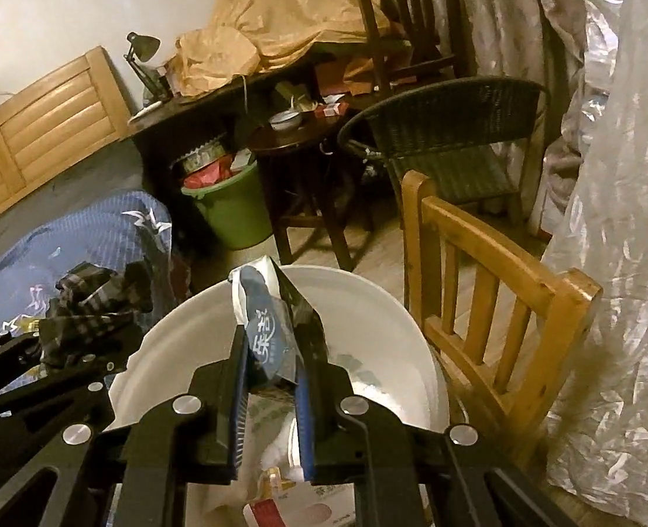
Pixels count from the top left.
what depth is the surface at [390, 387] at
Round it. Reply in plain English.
The range from the camera to the surface at [390, 387] is 13 inches.

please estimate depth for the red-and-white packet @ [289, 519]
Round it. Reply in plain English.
From where the picture was taken, the red-and-white packet @ [289, 519] is about 10 inches away.

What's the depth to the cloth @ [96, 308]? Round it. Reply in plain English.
From where the picture was taken, the cloth @ [96, 308] is about 6 inches away.

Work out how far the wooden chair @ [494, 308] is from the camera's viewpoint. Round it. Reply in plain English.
The wooden chair @ [494, 308] is at a depth of 14 inches.

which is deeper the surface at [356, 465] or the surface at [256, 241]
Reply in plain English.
Out of the surface at [356, 465] and the surface at [256, 241], the one further from the camera is the surface at [256, 241].

